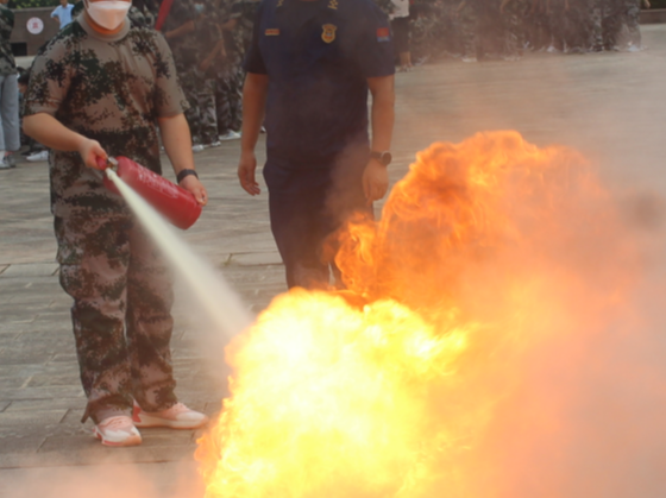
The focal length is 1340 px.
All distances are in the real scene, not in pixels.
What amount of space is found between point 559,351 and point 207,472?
132 centimetres

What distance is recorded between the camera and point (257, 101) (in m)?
5.63

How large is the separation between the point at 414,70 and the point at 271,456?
23092mm

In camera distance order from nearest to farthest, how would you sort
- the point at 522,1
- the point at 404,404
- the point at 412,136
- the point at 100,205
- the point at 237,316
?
the point at 404,404
the point at 100,205
the point at 237,316
the point at 412,136
the point at 522,1

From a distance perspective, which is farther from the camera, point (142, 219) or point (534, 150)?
point (142, 219)

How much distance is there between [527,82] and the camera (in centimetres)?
2084

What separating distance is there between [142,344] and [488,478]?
2.16m

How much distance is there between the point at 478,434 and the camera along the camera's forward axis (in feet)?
11.8

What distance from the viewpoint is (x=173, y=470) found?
4811mm

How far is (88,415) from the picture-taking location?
526 cm

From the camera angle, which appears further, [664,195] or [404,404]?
[664,195]

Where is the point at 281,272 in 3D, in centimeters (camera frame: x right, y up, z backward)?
(-33, -15, -845)

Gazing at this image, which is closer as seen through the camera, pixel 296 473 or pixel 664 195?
pixel 296 473

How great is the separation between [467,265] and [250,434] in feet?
2.55

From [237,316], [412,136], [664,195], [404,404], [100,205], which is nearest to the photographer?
[404,404]

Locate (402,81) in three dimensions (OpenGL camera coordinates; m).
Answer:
(1.22, 2.95, -23.53)

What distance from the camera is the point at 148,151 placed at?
5263 millimetres

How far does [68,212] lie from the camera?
5.10 meters

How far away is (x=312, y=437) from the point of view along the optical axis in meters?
3.62

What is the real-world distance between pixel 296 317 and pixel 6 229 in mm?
7267

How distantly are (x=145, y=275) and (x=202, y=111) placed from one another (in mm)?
10659

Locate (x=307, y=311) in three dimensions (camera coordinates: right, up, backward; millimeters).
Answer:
(-75, -184, -3915)

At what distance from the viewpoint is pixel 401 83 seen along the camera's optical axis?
23188mm
